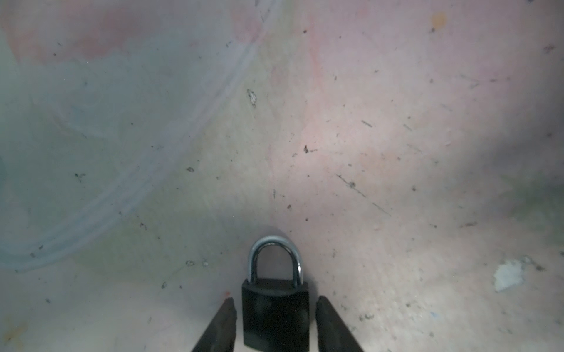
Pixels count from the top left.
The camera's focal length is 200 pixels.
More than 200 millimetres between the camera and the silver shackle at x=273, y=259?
No.
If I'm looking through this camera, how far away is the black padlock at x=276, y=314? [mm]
90
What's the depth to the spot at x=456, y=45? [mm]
83
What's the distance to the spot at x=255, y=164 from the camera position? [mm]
100
